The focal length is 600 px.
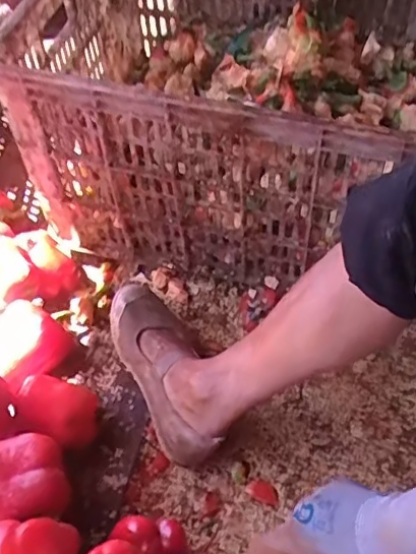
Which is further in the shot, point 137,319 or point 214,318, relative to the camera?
point 214,318

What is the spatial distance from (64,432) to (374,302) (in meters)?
0.397

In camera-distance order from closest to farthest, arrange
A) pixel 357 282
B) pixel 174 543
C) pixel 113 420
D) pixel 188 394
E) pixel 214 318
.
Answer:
pixel 357 282 < pixel 174 543 < pixel 188 394 < pixel 113 420 < pixel 214 318

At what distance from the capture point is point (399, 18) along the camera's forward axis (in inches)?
31.19

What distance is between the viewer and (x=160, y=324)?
756 mm

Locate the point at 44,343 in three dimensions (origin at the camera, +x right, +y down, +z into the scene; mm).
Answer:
(-199, 81, 748)

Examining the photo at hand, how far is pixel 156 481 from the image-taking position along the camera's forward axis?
704 millimetres

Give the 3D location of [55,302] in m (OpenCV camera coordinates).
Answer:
(-0.212, 0.036, 0.857)

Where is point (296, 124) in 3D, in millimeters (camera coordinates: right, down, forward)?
(87, -149, 593)

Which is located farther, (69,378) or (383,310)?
(69,378)

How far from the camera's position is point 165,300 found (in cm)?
85.1

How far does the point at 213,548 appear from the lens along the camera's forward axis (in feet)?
2.161

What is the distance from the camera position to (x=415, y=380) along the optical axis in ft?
2.495

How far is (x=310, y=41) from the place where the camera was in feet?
2.458

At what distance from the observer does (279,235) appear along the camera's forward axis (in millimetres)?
745

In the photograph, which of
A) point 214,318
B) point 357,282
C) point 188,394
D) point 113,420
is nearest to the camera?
point 357,282

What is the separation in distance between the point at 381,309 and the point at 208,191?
291mm

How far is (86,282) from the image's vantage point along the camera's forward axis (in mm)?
879

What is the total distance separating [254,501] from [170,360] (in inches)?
7.52

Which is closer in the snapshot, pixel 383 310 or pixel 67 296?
pixel 383 310

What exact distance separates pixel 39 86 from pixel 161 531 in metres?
0.471

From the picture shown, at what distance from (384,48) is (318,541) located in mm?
654

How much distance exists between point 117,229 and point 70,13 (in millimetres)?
282
